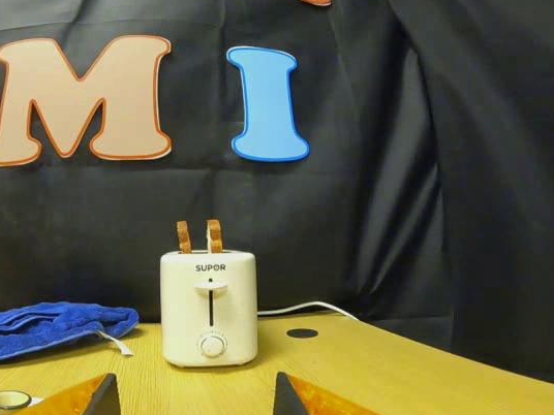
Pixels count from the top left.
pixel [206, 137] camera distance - 67.1 centimetres.
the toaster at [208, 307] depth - 41.3 centimetres.
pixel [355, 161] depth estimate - 76.0 centimetres.
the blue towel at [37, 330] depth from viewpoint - 39.1 centimetres.
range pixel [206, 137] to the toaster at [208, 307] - 41.3 centimetres.
